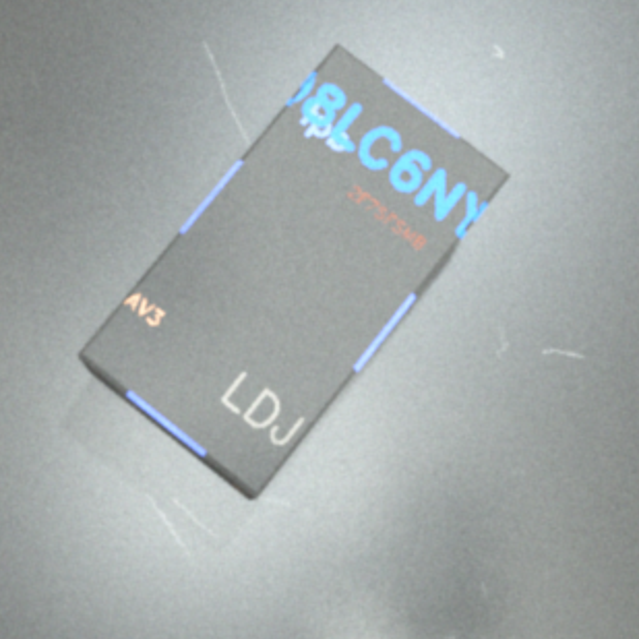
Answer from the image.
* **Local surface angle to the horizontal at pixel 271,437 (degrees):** 0
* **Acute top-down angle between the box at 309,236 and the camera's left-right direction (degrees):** 52
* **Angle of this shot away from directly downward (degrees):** 14
